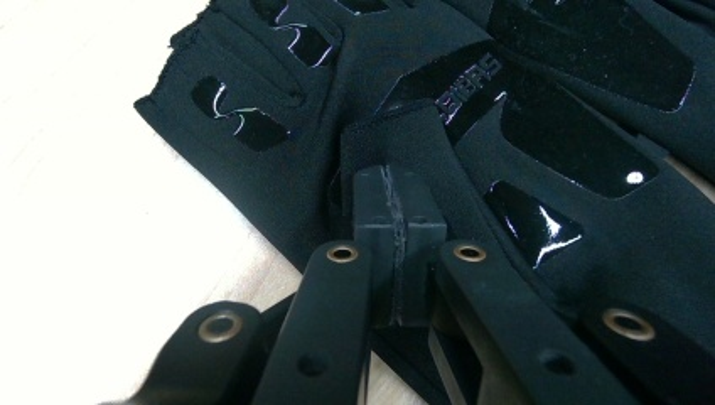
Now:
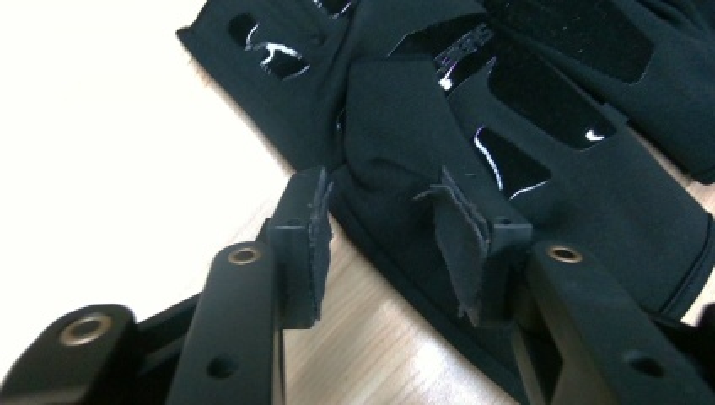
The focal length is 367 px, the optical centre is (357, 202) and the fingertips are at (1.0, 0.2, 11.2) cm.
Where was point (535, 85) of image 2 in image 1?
[555, 122]
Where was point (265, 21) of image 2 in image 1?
[234, 81]
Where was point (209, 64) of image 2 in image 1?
[175, 140]
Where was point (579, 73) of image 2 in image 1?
[606, 102]
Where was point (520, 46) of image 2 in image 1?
[533, 76]
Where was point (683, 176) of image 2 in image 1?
out of view
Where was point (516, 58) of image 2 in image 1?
[531, 91]
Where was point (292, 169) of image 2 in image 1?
[280, 255]
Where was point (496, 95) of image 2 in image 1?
[511, 139]
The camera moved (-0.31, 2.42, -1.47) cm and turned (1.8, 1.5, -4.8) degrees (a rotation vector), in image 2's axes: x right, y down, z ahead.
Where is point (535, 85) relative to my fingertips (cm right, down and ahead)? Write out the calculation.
Match in image 1: (555, 122)
Lens distortion: small
Without the rotation = (555, 122) rotated by (-1.8, -1.5, 4.8) degrees = (547, 151)
Disparity in y = 151 - 85 = 66 px
Pixels from centre = 151 - 202 = -51 px
Depth = (focal length * move down - pixels from centre * move ahead) / disparity = (367 * 2.42 - (-51) * (-1.47)) / 66 = (888.14 - 74.97) / 66 = 813.17 / 66 = 12.3 cm
Right of the camera = (x - centre x) * depth / focal length = (535 - 357) * 12.3 / 367 = 6.0 cm
Down from the camera = (y - centre y) * depth / focal length = (85 - 202) * 12.3 / 367 = -3.9 cm
From the fingertips = (right, down, depth) - fingertips = (6.0, -3.9, 12.3) - (1.0, 0.2, 11.2) = (5.0, -4.1, 1.1) cm
Would the fingertips close on that exact spot? no
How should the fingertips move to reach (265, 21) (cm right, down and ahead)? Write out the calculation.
Match in image 1: (234, 81)
Lens distortion: small
Without the rotation = (234, 81) rotated by (-1.8, -1.5, 4.8) degrees = (235, 82)
Disparity in y = 82 - 21 = 61 px
Pixels from centre = 82 - 202 = -120 px
Depth = (focal length * move down - pixels from centre * move ahead) / disparity = (367 * 2.42 - (-120) * (-1.47)) / 61 = (888.14 - 176.4) / 61 = 711.74 / 61 = 11.7 cm
Right of the camera = (x - centre x) * depth / focal length = (265 - 357) * 11.7 / 367 = -2.9 cm
Down from the camera = (y - centre y) * depth / focal length = (21 - 202) * 11.7 / 367 = -5.8 cm
From the fingertips = (right, down, depth) - fingertips = (-2.9, -5.8, 11.7) - (1.0, 0.2, 11.2) = (-3.9, -6.0, 0.5) cm
Would the fingertips close on that exact spot? no
